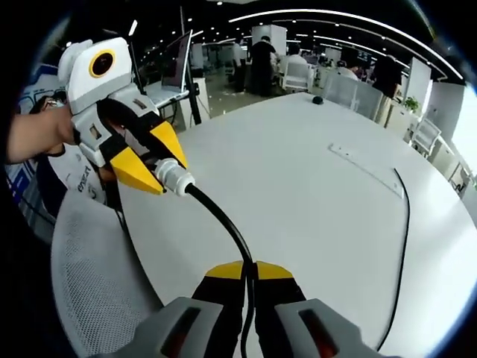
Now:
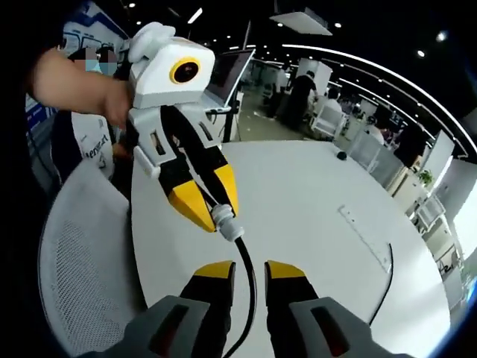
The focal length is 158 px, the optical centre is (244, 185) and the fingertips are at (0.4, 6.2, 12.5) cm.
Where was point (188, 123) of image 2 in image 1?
[122, 104]
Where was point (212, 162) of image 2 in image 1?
[147, 124]
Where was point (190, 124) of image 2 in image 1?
[124, 104]
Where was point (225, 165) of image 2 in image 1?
[161, 124]
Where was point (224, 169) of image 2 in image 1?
[161, 128]
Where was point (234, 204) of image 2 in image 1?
[180, 157]
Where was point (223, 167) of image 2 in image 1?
[160, 126]
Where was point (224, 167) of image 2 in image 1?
[160, 125]
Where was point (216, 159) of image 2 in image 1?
[151, 122]
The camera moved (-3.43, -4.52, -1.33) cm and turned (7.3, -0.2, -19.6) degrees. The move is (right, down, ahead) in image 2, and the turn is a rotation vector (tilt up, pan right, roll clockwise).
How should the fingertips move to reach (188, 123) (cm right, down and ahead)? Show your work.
Match in image 1: (122, 104)
Lens distortion: too large to triangulate
Depth by eye ≈ 13.8 cm
Right of the camera ≈ -5.5 cm
Down from the camera ≈ -6.0 cm
From the fingertips = (right, down, depth) - fingertips = (-5.5, -6.0, 13.8) - (0.4, 6.2, 12.5) = (-5.9, -12.2, 1.3) cm
Between the fingers? no
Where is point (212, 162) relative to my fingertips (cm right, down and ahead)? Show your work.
Match in image 1: (147, 124)
Lens distortion: too large to triangulate
Depth by eye ≈ 13.6 cm
Right of the camera = (x - centre x) * depth / focal length = (212 - 244) * 13.6 / 158 = -2.8 cm
Down from the camera = (y - centre y) * depth / focal length = (162 - 185) * 13.6 / 158 = -2.0 cm
From the fingertips = (right, down, depth) - fingertips = (-2.8, -2.0, 13.6) - (0.4, 6.2, 12.5) = (-3.2, -8.2, 1.1) cm
Between the fingers? no
